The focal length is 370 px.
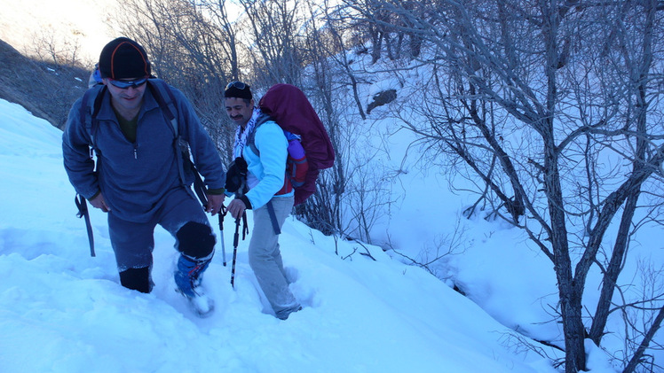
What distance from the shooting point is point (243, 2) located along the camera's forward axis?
7852 mm

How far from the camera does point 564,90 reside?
13.5 feet

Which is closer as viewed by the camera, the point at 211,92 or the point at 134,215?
the point at 134,215

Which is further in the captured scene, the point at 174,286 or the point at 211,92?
the point at 211,92

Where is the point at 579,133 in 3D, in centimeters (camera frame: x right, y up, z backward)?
(263, 57, -398)

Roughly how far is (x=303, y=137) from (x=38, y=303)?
5.34 feet

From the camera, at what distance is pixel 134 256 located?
216 cm

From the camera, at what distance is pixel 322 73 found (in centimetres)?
754

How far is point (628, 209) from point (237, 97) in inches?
211

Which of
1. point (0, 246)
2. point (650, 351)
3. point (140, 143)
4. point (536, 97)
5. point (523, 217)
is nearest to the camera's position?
point (140, 143)

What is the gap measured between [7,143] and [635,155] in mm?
7544

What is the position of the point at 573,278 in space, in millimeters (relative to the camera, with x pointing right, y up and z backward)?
(3111, -1187, -4812)

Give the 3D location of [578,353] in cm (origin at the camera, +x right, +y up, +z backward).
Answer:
(316, -215, -480)

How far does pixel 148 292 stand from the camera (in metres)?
2.26

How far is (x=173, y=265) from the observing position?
260 cm

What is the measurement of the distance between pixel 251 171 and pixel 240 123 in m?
0.39

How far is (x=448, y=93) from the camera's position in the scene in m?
6.30

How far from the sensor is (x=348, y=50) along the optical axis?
912 cm

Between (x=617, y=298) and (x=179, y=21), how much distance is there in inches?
460

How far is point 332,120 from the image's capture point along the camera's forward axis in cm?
768

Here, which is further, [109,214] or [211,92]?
[211,92]

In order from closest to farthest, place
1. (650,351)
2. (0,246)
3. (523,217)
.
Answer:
1. (0,246)
2. (650,351)
3. (523,217)

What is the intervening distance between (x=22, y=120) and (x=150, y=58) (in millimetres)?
4337
